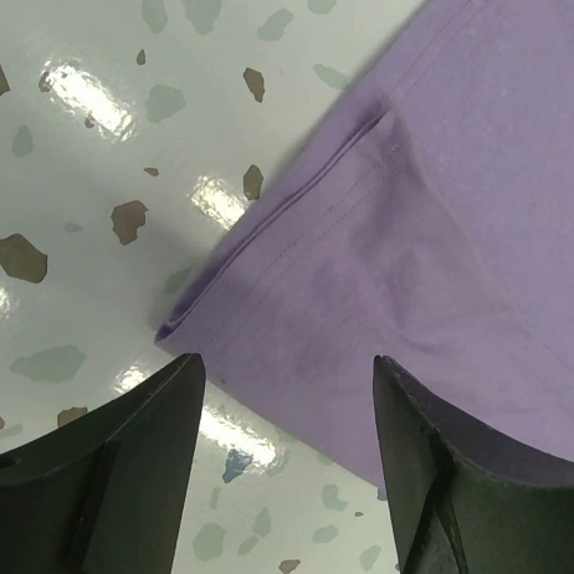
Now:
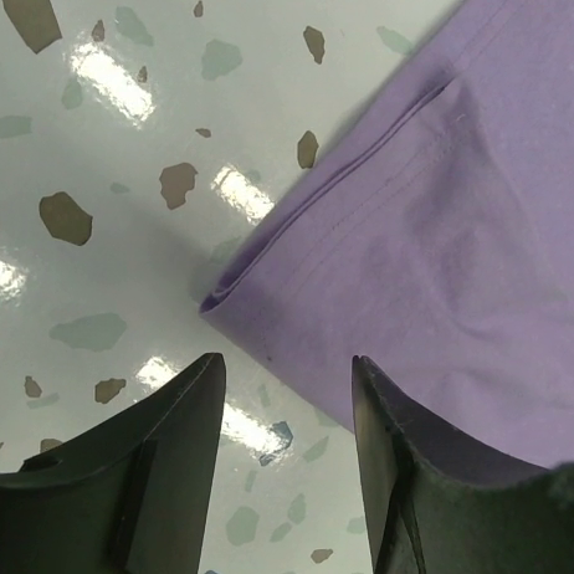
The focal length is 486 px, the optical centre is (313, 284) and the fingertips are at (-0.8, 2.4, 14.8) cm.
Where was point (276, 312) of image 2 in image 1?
[229, 337]
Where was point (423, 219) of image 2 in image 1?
[366, 242]
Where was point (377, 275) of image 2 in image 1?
[325, 297]
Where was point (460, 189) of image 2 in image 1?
[399, 214]
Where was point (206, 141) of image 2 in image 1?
[155, 179]
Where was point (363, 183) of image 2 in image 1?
[307, 211]
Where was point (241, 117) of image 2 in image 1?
[187, 155]
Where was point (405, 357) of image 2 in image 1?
[355, 373]
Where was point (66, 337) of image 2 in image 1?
[26, 370]
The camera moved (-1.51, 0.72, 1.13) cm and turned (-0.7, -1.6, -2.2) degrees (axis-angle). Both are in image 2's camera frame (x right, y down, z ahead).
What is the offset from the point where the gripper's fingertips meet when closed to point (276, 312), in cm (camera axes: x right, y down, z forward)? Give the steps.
Same point in image 1: (229, 337)
Lens distortion: small
Corrected for the turn = (229, 337) rotated by (0.7, 1.6, 2.2) degrees = (241, 328)
Disparity in x = 241 − 276 = -35 px
Pixels from centre = 241 − 313 = -72 px
Depth = (focal length × move right − pixels from centre × move ahead) ÷ disparity = (486 × (-1.51) − (-72) × 1.13) ÷ (-35) = (-733.86 − (-81.36)) ÷ (-35) = -652.5 ÷ (-35) = 18.6 cm
Right of the camera = (x − centre x) × depth ÷ focal length = (276 − 313) × 18.6 ÷ 486 = -1.4 cm
Down from the camera = (y − centre y) × depth ÷ focal length = (312 − 284) × 18.6 ÷ 486 = 1.1 cm
From the fingertips = (right, down, depth) − fingertips = (-1.4, 1.1, 18.6) − (-0.8, 2.4, 14.8) = (-0.6, -1.3, 3.8) cm
Between the fingers? no
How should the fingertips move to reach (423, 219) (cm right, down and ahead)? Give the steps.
Same point in image 1: (366, 242)
Lens distortion: small
Corrected for the turn = (366, 242) rotated by (0.7, 1.6, 2.2) degrees = (382, 238)
Disparity in x = 382 − 423 = -41 px
Pixels from centre = 382 − 313 = 69 px
Depth = (focal length × move right − pixels from centre × move ahead) ÷ disparity = (486 × (-1.51) − 69 × 1.13) ÷ (-41) = (-733.86 − 77.97) ÷ (-41) = -811.83 ÷ (-41) = 19.8 cm
Right of the camera = (x − centre x) × depth ÷ focal length = (423 − 313) × 19.8 ÷ 486 = 4.5 cm
Down from the camera = (y − centre y) × depth ÷ focal length = (219 − 284) × 19.8 ÷ 486 = -2.6 cm
From the fingertips = (right, down, depth) − fingertips = (4.5, -2.6, 19.8) − (-0.8, 2.4, 14.8) = (5.3, -5.0, 5.0) cm
Between the fingers? no
